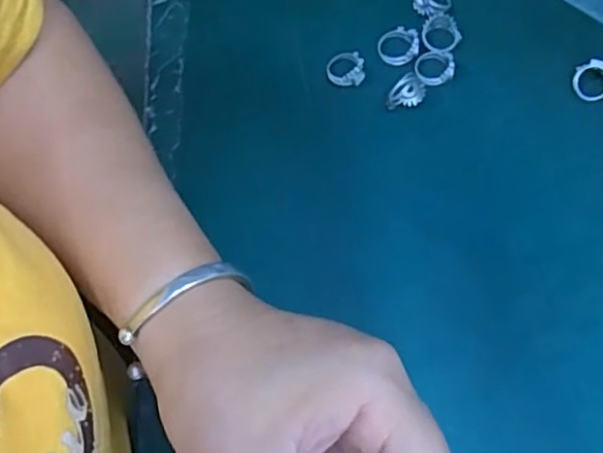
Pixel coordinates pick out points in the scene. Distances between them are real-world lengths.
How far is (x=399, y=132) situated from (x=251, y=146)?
0.268 feet

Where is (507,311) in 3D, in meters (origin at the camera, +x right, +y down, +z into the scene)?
(0.100, 0.041, 0.300)

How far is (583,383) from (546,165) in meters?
0.11

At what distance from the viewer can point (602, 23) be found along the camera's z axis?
1.122ft

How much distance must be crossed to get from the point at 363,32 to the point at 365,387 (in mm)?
233

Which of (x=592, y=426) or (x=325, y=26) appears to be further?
(x=325, y=26)

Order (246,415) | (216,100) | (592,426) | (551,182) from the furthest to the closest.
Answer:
(216,100) > (551,182) > (592,426) > (246,415)

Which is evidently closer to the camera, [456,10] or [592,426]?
[592,426]

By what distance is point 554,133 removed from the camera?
0.33 meters

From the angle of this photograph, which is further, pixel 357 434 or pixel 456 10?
pixel 456 10

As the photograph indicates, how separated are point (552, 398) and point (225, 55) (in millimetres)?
253

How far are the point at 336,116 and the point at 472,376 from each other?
0.15 m

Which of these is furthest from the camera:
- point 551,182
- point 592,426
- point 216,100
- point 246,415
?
point 216,100

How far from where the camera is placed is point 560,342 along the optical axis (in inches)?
11.52

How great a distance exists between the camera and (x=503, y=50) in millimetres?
348

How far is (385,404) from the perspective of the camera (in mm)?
185

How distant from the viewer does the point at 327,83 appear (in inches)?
13.73

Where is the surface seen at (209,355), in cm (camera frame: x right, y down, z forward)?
(-2.8, 3.9, 19.5)

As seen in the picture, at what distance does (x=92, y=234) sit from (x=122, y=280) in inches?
0.88

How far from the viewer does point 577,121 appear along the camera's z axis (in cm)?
32.8

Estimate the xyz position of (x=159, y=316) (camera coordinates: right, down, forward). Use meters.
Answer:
(-0.047, 0.029, 0.211)

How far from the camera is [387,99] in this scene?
1.108ft

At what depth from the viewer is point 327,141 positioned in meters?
0.34
